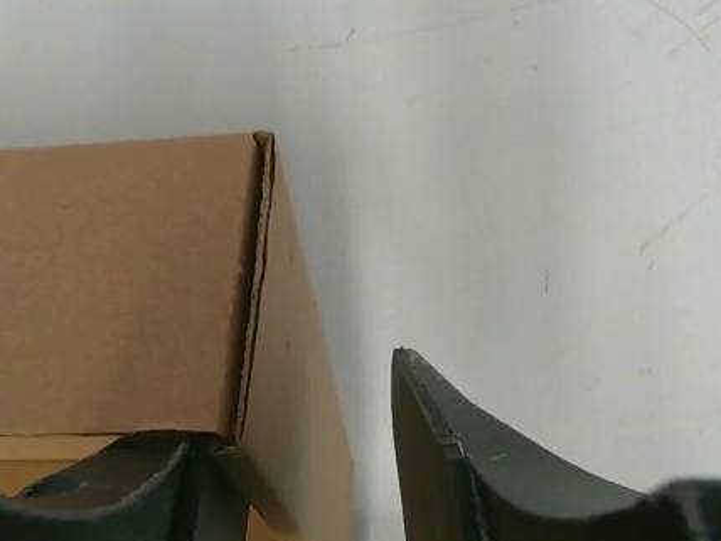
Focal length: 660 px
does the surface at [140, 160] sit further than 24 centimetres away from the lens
No.
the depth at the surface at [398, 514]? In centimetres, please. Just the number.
26.9
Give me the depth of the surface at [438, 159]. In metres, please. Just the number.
0.269
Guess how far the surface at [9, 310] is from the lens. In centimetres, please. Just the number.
10.6
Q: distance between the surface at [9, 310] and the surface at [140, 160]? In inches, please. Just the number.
1.4
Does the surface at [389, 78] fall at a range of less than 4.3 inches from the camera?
No.
